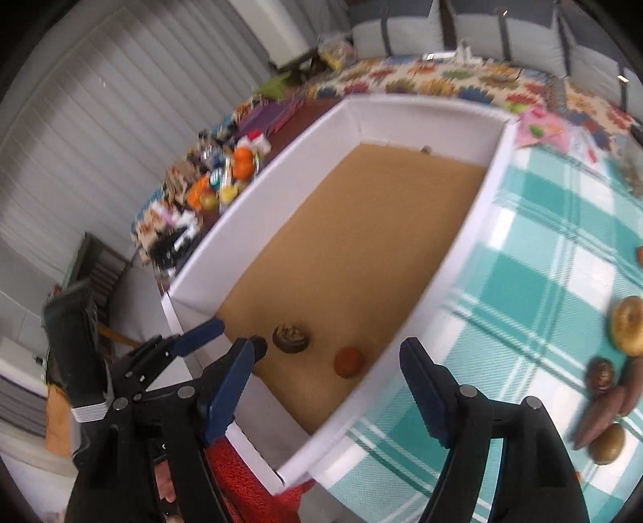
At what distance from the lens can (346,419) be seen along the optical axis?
153 millimetres

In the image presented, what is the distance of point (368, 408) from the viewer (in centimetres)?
15.2

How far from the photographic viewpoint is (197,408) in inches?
2.65

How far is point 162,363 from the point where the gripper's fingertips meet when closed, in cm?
14.8

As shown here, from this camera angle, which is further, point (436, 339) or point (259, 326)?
point (259, 326)

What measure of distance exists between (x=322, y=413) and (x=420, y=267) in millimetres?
208

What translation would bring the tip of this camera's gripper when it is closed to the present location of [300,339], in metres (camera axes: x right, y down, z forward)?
(-0.030, 0.038, 0.158)

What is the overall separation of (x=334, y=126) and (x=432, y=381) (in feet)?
1.45

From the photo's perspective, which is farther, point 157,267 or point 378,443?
point 157,267

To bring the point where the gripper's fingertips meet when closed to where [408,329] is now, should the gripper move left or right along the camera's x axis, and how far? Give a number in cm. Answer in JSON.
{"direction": "right", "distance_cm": 5.7}

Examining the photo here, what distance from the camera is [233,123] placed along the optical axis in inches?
40.37

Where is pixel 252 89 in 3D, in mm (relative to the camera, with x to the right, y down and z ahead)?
(-869, -2240, 2254)

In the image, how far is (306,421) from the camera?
254 mm

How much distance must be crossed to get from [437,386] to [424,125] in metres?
0.39

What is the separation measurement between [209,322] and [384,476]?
24.0cm

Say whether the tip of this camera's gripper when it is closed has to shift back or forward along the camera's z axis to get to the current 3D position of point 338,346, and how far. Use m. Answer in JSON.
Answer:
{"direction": "forward", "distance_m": 0.154}

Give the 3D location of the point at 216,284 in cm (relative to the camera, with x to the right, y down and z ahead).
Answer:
(-17.6, 1.2, 37.7)

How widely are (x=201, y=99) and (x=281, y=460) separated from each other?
306.0 centimetres

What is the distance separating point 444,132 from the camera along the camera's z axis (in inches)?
12.03

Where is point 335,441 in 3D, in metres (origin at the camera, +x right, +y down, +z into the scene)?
(0.008, 0.118, 0.149)

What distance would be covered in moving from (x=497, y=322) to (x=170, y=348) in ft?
1.06

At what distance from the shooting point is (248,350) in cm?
10.7

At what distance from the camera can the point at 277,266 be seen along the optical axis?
1.252ft

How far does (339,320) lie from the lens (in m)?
0.30

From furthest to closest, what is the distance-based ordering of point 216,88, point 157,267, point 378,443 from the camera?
point 216,88
point 157,267
point 378,443

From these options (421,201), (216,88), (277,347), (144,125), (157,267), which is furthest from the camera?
(216,88)

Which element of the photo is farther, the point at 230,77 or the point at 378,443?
the point at 230,77
